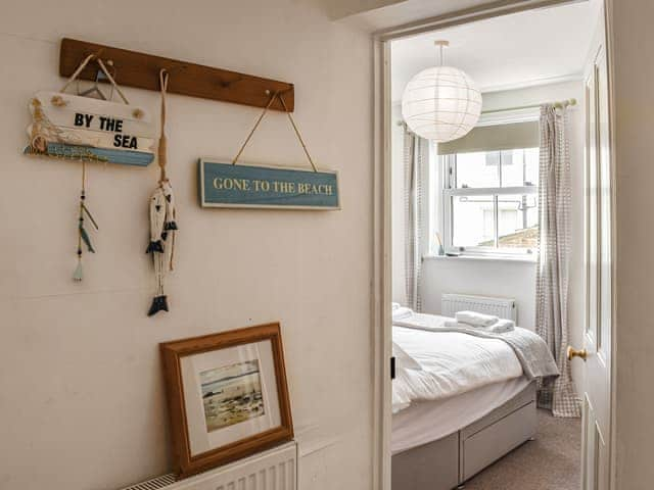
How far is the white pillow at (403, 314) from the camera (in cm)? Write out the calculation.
Edges: (392, 318), (413, 310)
Physical size ~ 16.9 cm
Size in pixels = sqrt((413 - 392)**2 + (318 - 310)**2) = 22 px
Focal length ~ 540 px
Distance = focal length * physical size / size in pixels = 540 * 16.9 / 22 = 414.8 cm
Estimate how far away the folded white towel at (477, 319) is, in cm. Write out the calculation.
Edges: (455, 314), (496, 322)
Physical size ~ 29.2 cm
Size in pixels = sqrt((496 - 455)**2 + (322 - 314)**2) = 42 px
Distance = focal length * physical size / size in pixels = 540 * 29.2 / 42 = 375.4 cm
